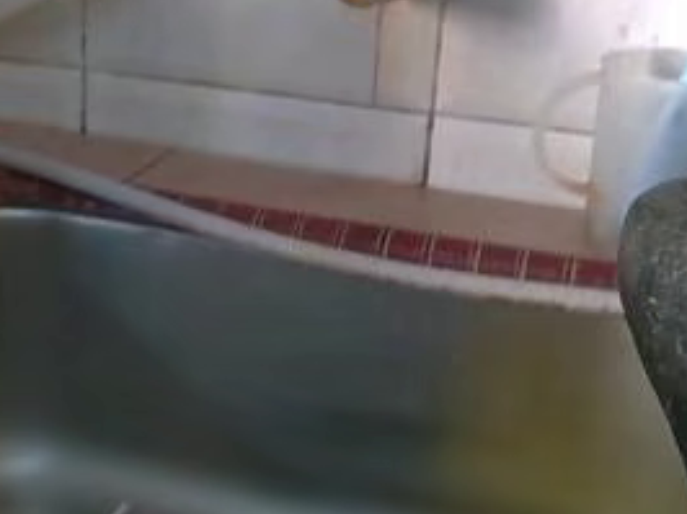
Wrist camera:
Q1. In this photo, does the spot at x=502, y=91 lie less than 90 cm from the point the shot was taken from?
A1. Yes.

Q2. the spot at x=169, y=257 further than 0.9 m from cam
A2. No.

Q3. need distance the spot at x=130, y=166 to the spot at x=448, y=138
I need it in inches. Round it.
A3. The distance is about 6 in.

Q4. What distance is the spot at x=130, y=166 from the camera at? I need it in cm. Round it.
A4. I'd say 52 cm.

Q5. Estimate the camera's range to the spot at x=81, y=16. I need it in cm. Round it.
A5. Approximately 54 cm.

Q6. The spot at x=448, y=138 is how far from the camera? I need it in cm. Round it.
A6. About 51 cm.

